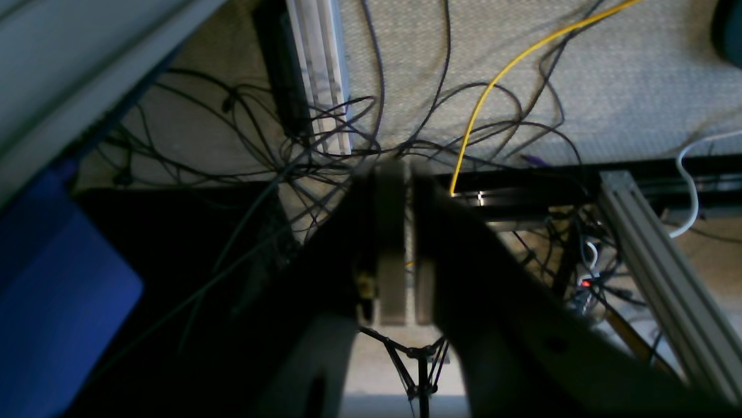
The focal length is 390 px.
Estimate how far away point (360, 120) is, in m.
0.717
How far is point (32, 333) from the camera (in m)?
0.104
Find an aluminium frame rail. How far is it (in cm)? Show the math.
Pixel: (666, 284)
Opposite edges: (665, 338), (716, 306)
Size in the image = √((716 - 665)² + (338 - 306)²) = 60 px
True size ≈ 8.4 cm
Depth = focal length × true size / size in the image = 390 × 8.4 / 60 = 54.6 cm
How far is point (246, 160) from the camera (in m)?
0.791
